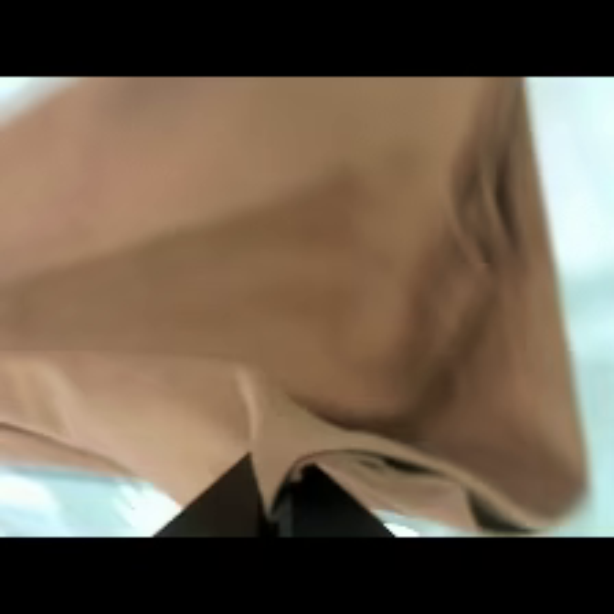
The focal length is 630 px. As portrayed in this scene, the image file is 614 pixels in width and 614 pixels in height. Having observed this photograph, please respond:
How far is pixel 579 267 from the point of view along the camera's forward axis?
0.633 feet

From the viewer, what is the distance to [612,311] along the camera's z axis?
0.192 meters

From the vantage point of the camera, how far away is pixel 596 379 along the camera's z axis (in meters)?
0.202

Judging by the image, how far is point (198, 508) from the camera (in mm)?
147

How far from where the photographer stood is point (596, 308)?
0.639ft

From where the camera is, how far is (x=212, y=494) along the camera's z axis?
15.4 centimetres

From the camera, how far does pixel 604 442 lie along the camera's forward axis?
0.208 meters

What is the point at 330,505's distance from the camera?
0.144 metres

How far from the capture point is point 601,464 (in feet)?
0.694
